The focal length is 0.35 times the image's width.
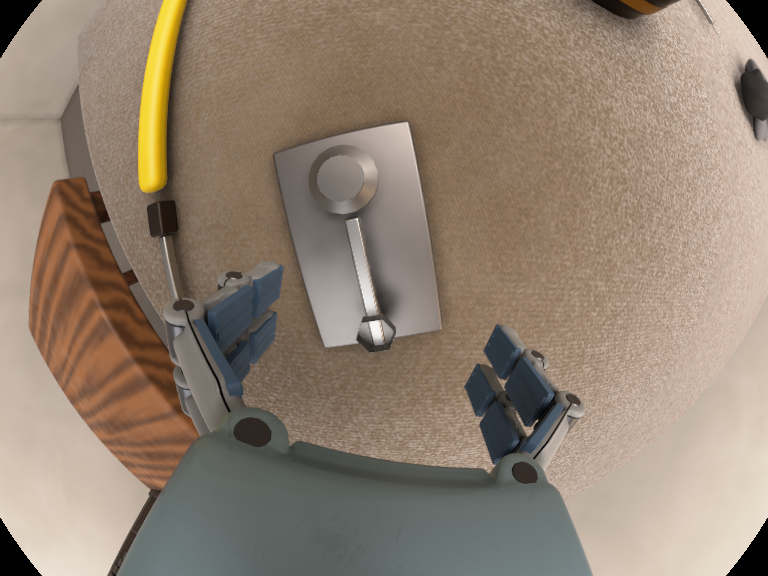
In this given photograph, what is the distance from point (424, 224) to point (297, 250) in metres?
0.093

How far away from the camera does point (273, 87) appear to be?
155 millimetres

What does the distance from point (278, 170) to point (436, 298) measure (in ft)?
0.488

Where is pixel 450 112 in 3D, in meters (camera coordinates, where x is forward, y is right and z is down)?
(0.163, 0.048, -0.127)

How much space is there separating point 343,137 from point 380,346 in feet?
0.488

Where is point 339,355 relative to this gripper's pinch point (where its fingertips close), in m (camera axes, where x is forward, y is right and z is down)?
(0.085, -0.039, 0.034)

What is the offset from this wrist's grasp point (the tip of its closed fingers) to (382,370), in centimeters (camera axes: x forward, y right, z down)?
(9.0, -0.1, 4.9)

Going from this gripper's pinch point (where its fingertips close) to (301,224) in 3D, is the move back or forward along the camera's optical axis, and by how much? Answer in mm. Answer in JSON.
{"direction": "forward", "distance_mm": 35}

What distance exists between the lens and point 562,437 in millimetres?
71

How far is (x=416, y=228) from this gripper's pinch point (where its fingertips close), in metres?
0.078

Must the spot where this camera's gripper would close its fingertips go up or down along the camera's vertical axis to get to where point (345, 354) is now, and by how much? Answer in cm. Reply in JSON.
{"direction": "down", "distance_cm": 3.3}

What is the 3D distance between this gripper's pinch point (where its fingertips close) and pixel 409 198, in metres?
0.092

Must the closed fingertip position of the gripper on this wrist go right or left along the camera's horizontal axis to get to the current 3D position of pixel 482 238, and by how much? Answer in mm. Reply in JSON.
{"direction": "right", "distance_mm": 76}

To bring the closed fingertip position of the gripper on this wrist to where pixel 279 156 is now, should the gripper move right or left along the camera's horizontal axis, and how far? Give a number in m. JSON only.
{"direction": "left", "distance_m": 0.073}

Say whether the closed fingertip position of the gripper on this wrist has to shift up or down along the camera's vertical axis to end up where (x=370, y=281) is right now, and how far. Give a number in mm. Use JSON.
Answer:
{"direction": "up", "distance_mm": 30}

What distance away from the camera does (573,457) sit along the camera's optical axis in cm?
30.4

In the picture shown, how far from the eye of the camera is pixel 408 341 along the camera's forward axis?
0.740 ft

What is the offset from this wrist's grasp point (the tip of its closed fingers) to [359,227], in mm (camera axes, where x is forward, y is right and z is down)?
(19, -15, -63)

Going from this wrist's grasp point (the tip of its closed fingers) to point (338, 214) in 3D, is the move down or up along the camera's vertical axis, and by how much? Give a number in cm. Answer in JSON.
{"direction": "up", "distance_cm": 7.6}

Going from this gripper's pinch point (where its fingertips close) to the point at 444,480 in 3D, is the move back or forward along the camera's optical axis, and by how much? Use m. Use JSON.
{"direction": "back", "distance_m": 0.100}
